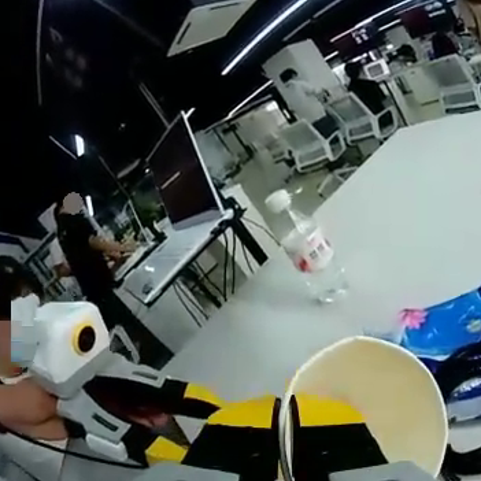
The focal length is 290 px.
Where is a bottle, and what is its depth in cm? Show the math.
Position in the image: (307, 247)
Opposite edges: (274, 193), (338, 296)
Apparent size = sqrt((338 - 274)**2 + (296 - 193)**2) = 121 px
Real size ~ 16.9 cm
Depth = focal length * real size / apparent size = 290 * 16.9 / 121 = 40.5 cm
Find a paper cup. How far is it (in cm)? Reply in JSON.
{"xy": [367, 373], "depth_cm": 10.9}
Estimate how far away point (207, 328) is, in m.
0.565
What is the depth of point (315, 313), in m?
0.418
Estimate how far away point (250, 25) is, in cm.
333.4
